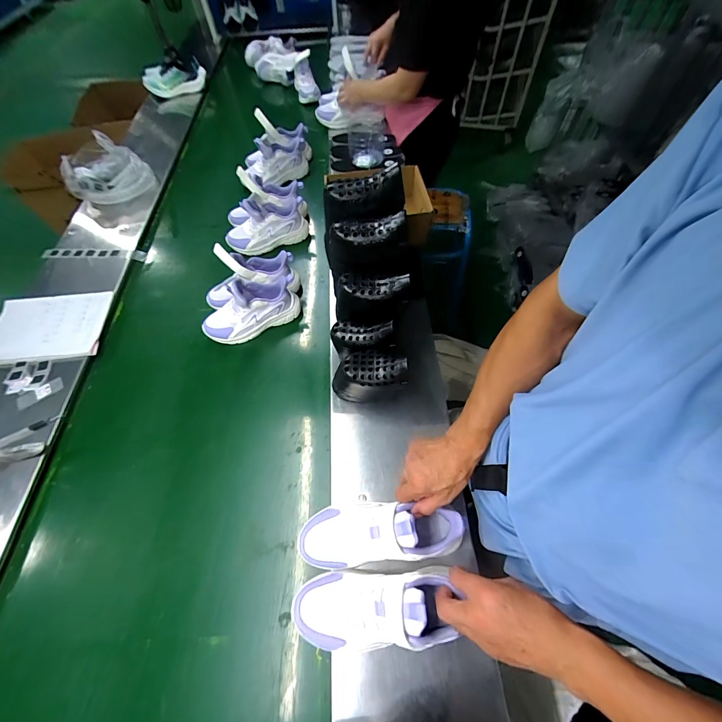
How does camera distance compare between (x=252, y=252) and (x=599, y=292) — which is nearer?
(x=599, y=292)

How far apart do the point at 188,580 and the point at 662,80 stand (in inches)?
80.43

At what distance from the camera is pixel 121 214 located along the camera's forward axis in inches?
42.04

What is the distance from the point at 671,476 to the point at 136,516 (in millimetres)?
743

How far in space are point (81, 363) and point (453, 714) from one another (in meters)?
0.946

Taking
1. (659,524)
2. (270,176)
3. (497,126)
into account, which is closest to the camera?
(659,524)

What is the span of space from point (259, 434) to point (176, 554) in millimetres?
240

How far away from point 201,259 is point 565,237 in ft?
5.307

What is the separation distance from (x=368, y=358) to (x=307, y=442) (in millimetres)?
228

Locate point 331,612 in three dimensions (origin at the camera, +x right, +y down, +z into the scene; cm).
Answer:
(-4.1, 34.8, 44.0)

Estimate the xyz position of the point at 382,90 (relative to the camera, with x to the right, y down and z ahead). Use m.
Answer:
(0.069, -0.855, 1.007)

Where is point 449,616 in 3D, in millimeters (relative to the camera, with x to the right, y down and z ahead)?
(105, 303, 378)

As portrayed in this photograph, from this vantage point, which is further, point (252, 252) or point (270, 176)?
point (270, 176)

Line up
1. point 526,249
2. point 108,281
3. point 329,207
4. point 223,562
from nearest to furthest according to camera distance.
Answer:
point 223,562
point 329,207
point 108,281
point 526,249

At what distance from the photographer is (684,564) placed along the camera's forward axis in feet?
0.672

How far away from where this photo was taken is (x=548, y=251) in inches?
59.26

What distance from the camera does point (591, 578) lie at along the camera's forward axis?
28.3 centimetres

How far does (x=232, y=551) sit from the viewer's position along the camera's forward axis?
554 mm

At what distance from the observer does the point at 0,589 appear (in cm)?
53.5

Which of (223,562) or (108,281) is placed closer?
(223,562)

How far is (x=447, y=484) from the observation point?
1.427 feet

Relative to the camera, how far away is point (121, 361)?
75.2 centimetres

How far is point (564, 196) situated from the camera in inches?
65.38
